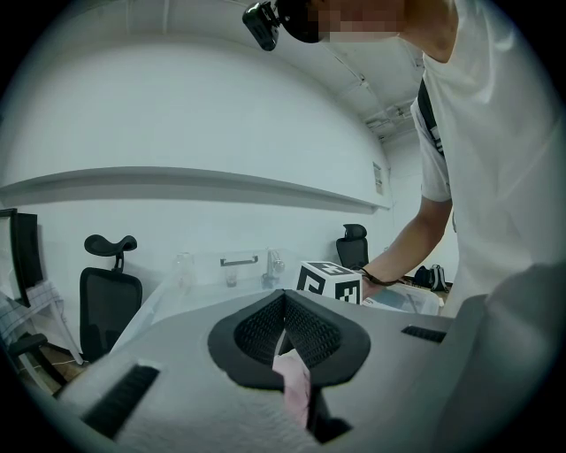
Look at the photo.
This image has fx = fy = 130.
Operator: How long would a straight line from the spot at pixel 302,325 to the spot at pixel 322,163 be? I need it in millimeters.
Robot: 1306
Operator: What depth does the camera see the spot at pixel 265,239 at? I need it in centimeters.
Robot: 102.2
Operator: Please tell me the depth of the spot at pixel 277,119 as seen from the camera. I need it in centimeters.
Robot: 90.5
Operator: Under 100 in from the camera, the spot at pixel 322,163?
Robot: Yes
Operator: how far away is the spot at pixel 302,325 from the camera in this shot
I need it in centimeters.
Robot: 8.2
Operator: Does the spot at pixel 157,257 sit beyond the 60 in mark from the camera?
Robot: No
